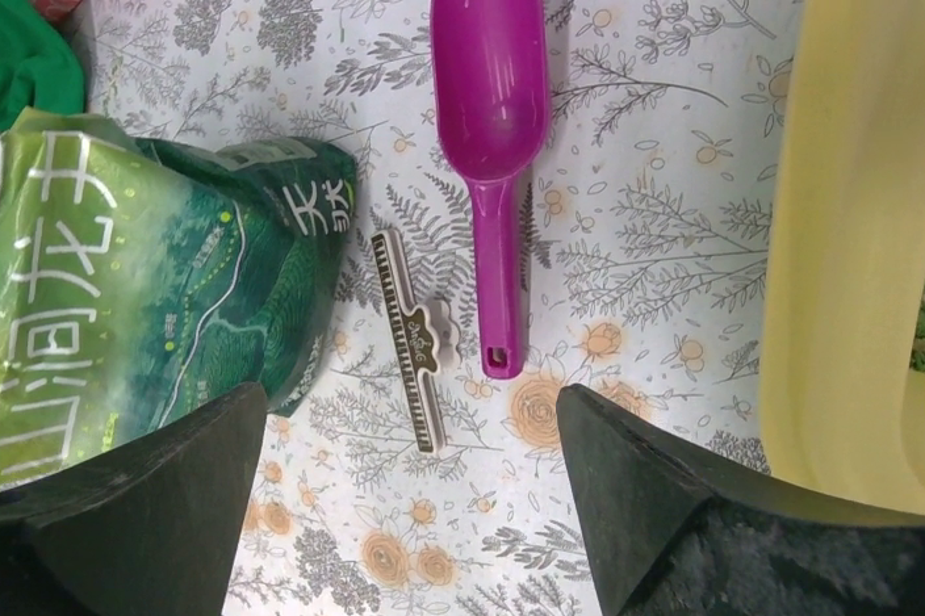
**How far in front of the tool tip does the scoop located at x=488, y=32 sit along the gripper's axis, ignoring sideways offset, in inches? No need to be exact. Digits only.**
8

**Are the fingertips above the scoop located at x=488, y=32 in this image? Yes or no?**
no

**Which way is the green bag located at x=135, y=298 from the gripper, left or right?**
left

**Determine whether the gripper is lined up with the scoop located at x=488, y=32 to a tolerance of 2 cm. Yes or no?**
no

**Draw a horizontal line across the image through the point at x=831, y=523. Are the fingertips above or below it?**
above

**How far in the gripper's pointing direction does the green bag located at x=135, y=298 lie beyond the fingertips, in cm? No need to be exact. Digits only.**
11

